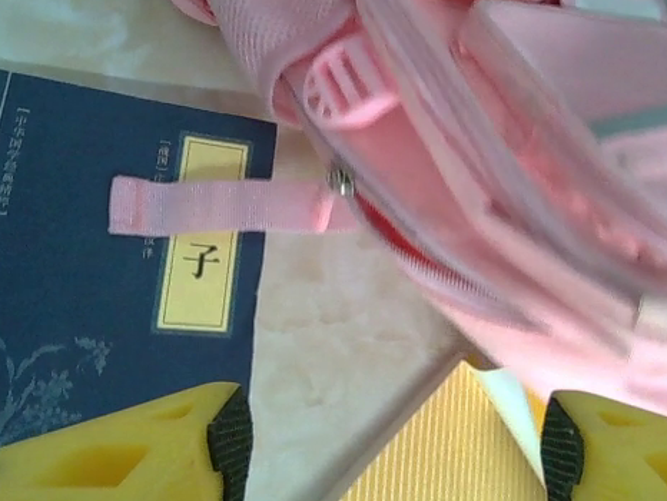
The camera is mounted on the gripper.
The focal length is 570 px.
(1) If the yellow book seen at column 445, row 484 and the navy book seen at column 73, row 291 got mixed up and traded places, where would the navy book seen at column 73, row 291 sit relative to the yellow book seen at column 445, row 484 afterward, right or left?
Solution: right
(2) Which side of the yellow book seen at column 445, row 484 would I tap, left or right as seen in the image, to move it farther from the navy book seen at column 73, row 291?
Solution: left
